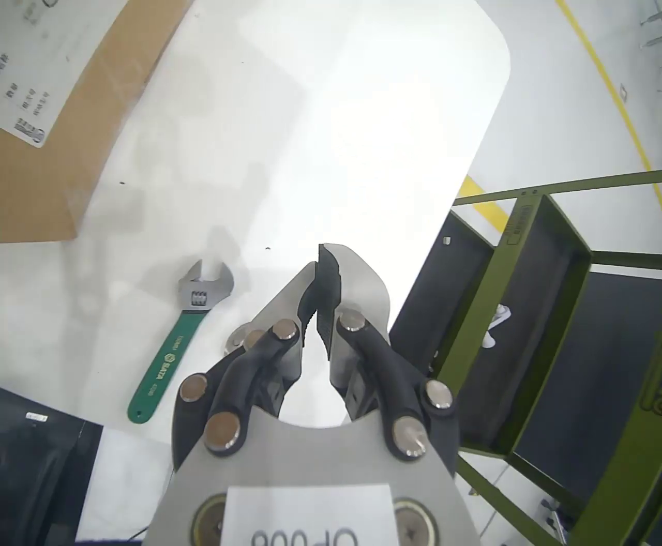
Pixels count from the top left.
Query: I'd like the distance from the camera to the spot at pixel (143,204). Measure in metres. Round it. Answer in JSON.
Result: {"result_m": 0.20}
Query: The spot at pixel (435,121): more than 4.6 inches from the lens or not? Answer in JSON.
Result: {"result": true}
